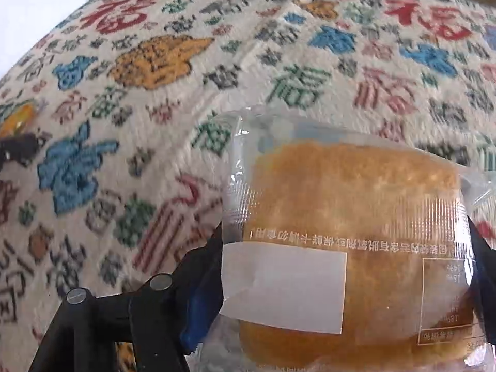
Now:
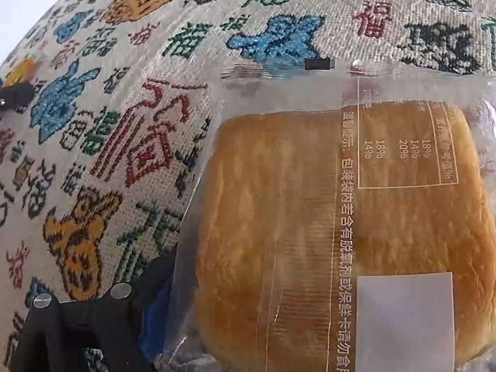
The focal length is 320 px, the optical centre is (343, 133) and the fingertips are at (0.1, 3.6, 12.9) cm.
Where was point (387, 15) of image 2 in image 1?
[401, 134]
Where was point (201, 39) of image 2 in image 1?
[230, 135]
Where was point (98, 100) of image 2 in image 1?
[124, 182]
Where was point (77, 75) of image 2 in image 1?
[91, 142]
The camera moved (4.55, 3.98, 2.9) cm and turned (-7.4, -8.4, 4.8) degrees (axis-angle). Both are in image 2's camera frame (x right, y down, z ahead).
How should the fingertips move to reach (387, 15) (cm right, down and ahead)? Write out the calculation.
In image 1: (401, 134)
Lens distortion: too large to triangulate
Estimated depth ~ 19.1 cm
Right of the camera ~ 2.8 cm
Down from the camera ~ -7.5 cm
Offset = (right, down, depth) - fingertips = (2.8, -7.5, 19.1) - (0.1, 3.6, 12.9) = (2.7, -11.1, 6.2) cm
Between the fingers? no
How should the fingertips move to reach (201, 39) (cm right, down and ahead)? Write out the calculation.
In image 1: (230, 135)
Lens distortion: too large to triangulate
Estimated depth ~ 18.5 cm
Right of the camera ~ -9.1 cm
Down from the camera ~ -6.0 cm
Offset = (right, down, depth) - fingertips = (-9.1, -6.0, 18.5) - (0.1, 3.6, 12.9) = (-9.2, -9.6, 5.6) cm
Between the fingers? no
